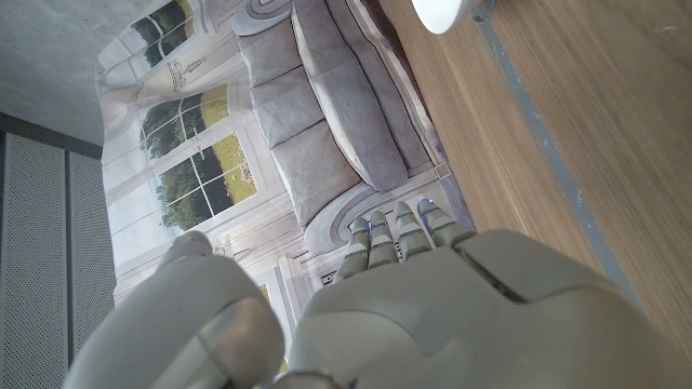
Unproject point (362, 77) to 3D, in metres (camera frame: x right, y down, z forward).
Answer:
(0.050, -0.266, 0.559)

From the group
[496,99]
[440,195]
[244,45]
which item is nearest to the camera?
[496,99]

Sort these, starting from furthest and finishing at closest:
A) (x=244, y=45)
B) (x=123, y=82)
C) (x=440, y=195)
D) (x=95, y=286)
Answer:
1. (x=95, y=286)
2. (x=123, y=82)
3. (x=244, y=45)
4. (x=440, y=195)

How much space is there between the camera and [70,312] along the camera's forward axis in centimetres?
102.3

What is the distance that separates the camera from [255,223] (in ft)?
1.877

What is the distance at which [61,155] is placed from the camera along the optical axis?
121.1 centimetres

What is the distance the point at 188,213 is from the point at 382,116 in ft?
1.704

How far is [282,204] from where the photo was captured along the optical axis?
1.857 ft

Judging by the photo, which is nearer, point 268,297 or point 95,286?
point 268,297

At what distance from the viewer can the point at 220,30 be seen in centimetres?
70.1

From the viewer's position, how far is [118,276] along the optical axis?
612 mm

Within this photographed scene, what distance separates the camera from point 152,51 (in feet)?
2.534

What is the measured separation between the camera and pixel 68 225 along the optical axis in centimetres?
112.7

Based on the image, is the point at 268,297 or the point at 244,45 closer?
the point at 268,297

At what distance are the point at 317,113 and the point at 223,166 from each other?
0.260 meters

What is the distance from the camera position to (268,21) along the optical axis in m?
0.671

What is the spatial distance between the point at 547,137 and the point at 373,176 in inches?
13.11

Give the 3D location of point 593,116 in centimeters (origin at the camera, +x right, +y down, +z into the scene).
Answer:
(16.7, -5.2, 16.0)

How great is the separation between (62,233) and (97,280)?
0.796 feet

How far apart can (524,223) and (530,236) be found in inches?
0.58

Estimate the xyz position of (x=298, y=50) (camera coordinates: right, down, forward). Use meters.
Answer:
(-0.114, -0.375, 0.649)

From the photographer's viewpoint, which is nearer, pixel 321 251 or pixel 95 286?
pixel 321 251

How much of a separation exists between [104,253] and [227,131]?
44.97 inches
